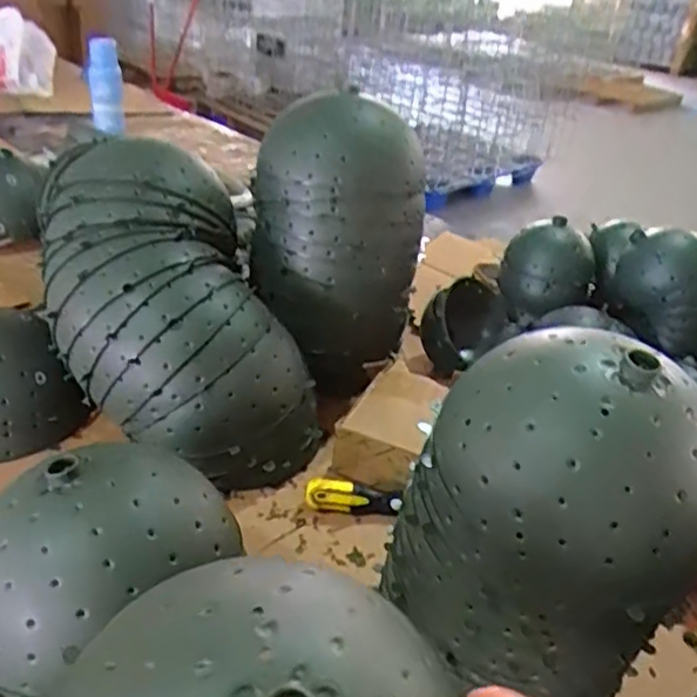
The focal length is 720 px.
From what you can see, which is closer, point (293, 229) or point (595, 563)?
point (595, 563)

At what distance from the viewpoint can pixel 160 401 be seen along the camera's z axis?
716mm

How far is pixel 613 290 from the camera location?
1.02 m

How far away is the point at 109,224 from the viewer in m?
0.76

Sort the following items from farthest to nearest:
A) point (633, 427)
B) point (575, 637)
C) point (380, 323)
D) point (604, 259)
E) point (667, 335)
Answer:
point (604, 259)
point (667, 335)
point (380, 323)
point (575, 637)
point (633, 427)

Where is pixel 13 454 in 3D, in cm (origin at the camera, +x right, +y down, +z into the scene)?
(-36.6, 11.6, 78.5)

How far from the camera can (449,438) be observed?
19.21 inches

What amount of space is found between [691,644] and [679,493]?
1.090 ft

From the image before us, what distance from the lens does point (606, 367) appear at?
457 millimetres

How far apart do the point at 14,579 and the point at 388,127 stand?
566mm

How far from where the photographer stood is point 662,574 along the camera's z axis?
445 mm

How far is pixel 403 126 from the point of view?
79.4cm

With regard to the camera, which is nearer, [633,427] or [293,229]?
[633,427]

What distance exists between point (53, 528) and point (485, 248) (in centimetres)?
111.2

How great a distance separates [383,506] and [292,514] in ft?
0.31

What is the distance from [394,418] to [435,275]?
1.418ft

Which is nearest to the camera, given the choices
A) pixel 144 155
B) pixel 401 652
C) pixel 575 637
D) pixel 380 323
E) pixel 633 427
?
pixel 401 652

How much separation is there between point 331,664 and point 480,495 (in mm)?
192

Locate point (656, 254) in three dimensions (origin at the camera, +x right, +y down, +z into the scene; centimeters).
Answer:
(41.6, -12.7, 97.1)

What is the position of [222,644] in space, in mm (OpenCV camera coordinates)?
(-51, 120, 291)

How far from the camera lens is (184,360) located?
707mm

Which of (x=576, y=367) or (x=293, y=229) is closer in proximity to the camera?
(x=576, y=367)

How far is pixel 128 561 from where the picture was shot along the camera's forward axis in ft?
1.59
